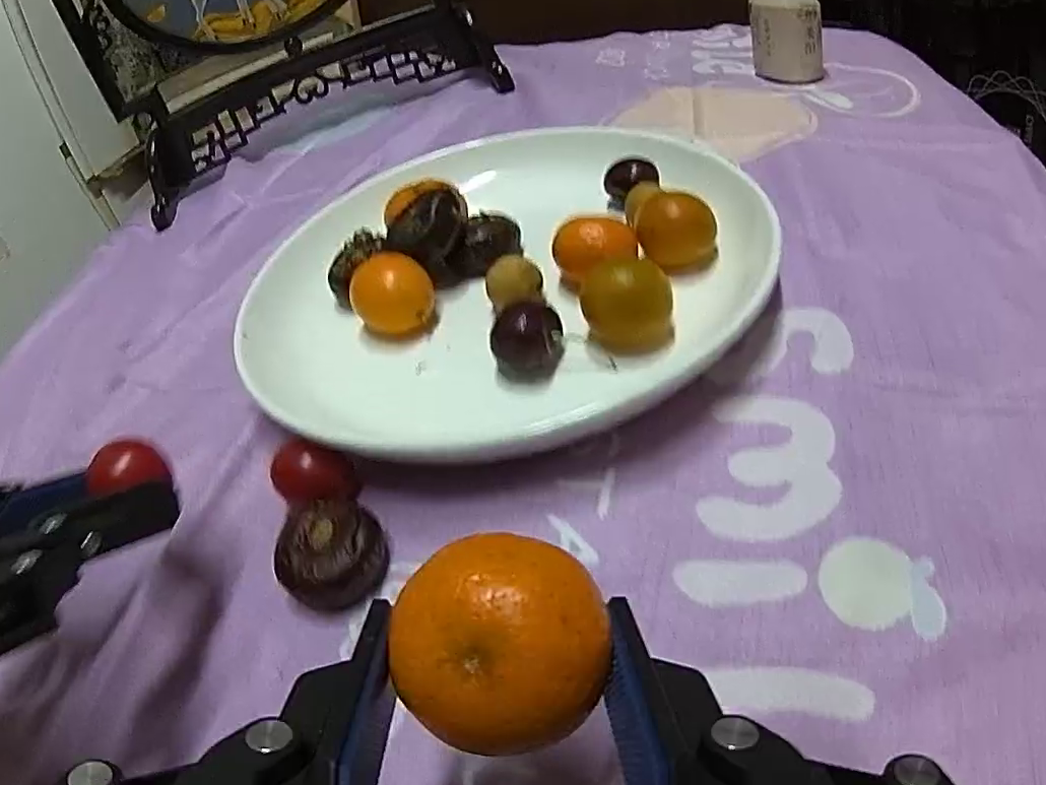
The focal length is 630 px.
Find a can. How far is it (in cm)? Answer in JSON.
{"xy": [785, 13], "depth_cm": 38.2}
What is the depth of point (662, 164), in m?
0.31
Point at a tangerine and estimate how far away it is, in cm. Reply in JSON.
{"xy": [498, 632], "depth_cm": 9.7}
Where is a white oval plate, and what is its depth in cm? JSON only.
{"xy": [423, 398], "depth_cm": 25.4}
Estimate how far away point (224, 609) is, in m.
0.21
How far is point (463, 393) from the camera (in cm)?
25.0
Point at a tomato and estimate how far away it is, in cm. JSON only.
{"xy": [306, 471], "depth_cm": 21.9}
